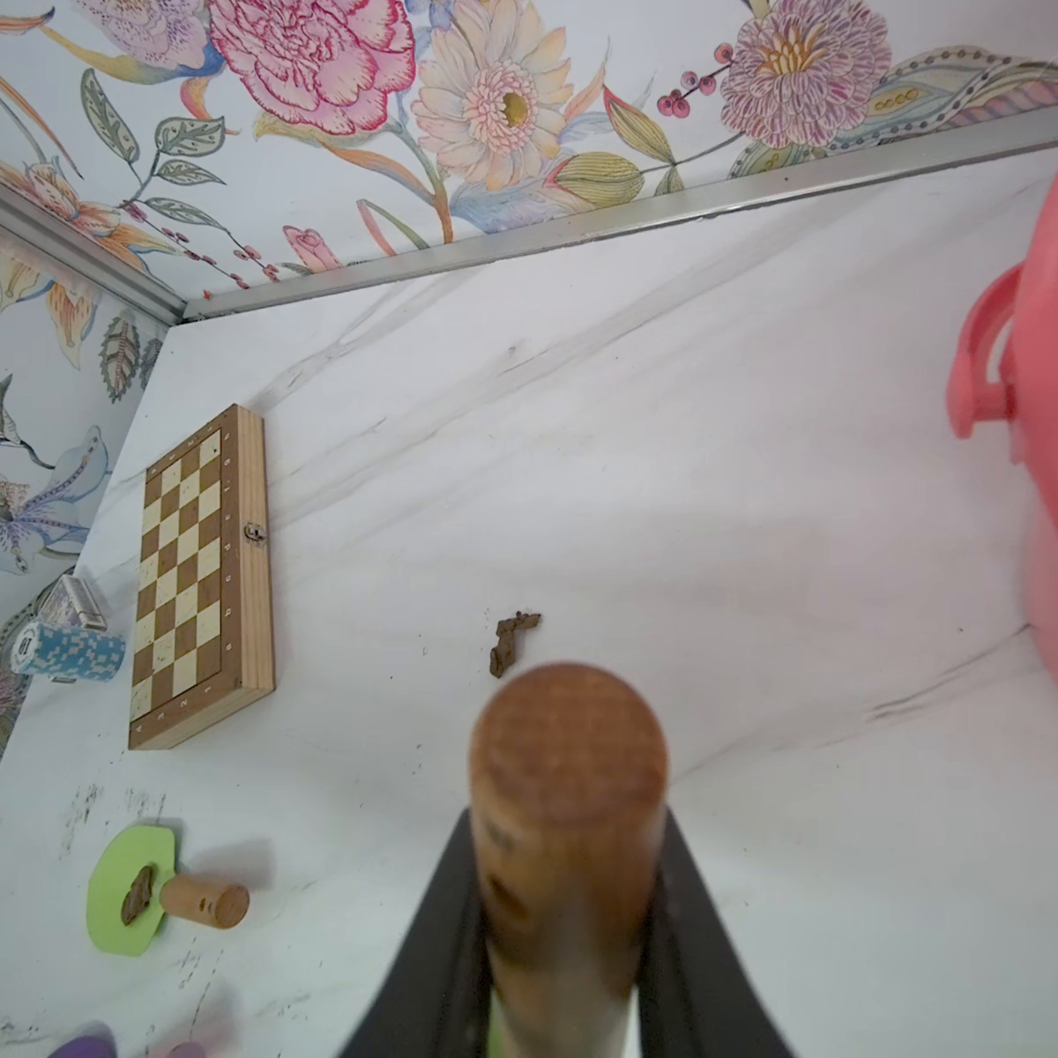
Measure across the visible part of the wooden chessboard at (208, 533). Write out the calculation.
True size ≈ 24.5 cm
Endpoints: (200, 730), (213, 419)
Size in pixels = sqrt((213 - 200)^2 + (730 - 419)^2) = 311 px
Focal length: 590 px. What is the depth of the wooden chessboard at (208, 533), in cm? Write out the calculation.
Distance = focal length * true size / size in pixels = 590 * 24.5 / 311 = 46.5 cm
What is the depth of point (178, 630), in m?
0.456
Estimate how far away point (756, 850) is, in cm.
26.1
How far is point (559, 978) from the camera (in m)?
0.071
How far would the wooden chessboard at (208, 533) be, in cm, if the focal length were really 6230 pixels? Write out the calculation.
Distance = focal length * true size / size in pixels = 6230 * 24.5 / 311 = 490.8 cm
